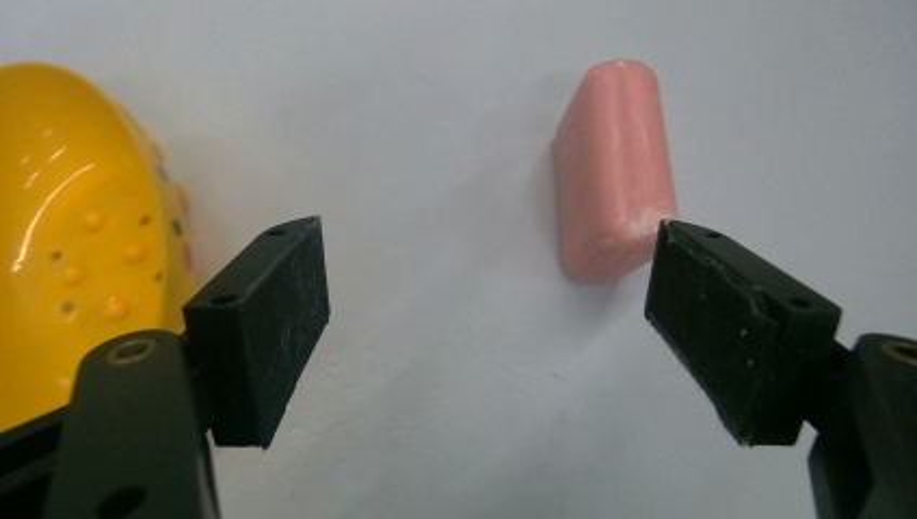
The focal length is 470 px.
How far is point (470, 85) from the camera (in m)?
0.23
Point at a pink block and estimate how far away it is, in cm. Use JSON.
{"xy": [615, 191], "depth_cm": 16.2}
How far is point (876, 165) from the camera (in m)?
0.24
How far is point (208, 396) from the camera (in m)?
0.07
